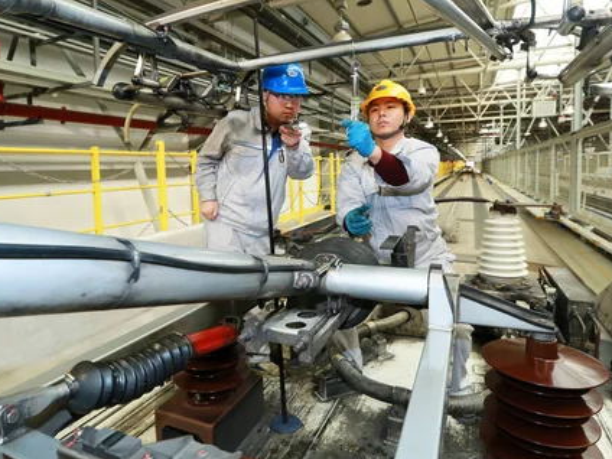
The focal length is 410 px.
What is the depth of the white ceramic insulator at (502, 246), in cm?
232.0
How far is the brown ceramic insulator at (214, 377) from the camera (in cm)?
140.0
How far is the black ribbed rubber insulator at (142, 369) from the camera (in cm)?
87.0
